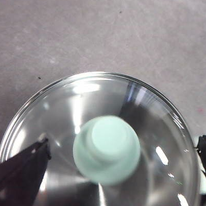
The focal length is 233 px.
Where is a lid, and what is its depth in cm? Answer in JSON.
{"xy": [98, 141], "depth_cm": 15.4}
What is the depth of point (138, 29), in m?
0.479
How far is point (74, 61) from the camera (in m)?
0.410
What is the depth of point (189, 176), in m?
0.188
